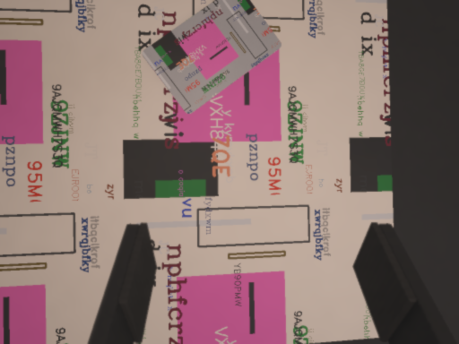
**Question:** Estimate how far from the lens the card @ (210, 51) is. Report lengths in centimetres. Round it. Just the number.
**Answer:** 22

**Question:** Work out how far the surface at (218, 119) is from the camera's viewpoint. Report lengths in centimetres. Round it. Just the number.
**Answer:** 22

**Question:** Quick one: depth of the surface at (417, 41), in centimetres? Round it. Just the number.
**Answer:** 24

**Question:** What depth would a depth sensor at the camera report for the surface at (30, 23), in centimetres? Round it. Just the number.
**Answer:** 21

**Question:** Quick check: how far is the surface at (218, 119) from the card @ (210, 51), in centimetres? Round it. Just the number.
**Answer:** 5

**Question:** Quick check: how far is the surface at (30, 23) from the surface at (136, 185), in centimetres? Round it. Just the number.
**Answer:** 13

